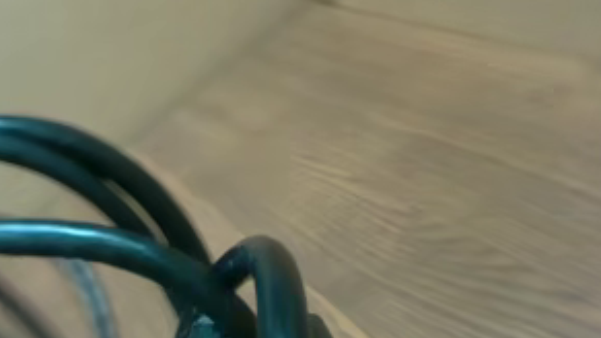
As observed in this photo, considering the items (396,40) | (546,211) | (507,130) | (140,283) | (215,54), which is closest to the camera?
(546,211)

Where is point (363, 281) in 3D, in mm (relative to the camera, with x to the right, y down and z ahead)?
(56, 98, 611)

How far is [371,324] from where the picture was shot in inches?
22.56

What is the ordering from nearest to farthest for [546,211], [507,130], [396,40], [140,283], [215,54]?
1. [546,211]
2. [507,130]
3. [140,283]
4. [396,40]
5. [215,54]

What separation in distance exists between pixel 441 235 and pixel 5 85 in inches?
24.02

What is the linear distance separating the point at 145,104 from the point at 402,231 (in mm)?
516

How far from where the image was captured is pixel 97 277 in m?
0.776

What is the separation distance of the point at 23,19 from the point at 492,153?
0.622 m

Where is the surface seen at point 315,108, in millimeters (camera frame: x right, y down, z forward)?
(20, -79, 855)

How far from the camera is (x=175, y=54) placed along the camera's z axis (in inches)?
39.59

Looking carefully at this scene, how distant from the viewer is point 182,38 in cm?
100.4

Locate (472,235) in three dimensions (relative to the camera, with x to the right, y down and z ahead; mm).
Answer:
(150, 57, 598)

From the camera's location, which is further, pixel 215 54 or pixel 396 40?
pixel 215 54

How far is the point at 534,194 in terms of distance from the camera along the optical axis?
602 millimetres

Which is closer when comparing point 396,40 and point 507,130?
point 507,130

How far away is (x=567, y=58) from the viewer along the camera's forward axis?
2.370 feet

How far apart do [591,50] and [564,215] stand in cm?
22.0

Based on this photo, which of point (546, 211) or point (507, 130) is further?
point (507, 130)

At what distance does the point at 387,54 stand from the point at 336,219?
11.39 inches

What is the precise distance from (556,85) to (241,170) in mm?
370

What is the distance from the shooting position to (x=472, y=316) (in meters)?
0.539

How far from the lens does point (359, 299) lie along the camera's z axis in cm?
59.8

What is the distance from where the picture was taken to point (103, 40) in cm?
93.7
